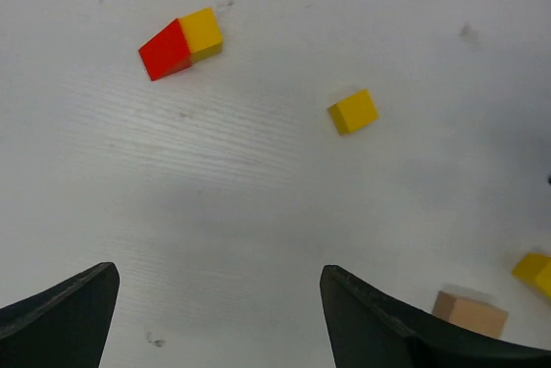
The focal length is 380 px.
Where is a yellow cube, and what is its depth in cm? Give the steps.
Pixel: (532, 270)
Opposite edges: (530, 286), (547, 256)
Span in pixels = sqrt((547 - 530)**2 + (286 - 256)**2) = 34 px
Real span ~ 2.9 cm
Depth = focal length * real span / span in pixels = 380 * 2.9 / 34 = 32.4 cm
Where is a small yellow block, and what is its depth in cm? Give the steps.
Pixel: (353, 113)
Opposite edges: (346, 98), (360, 127)
Span in pixels = sqrt((360 - 346)**2 + (127 - 98)**2) = 32 px
Real span ~ 2.4 cm
Depth = focal length * real span / span in pixels = 380 * 2.4 / 32 = 28.5 cm
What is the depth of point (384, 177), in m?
0.32
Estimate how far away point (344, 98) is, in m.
0.30
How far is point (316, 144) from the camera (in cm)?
30.7
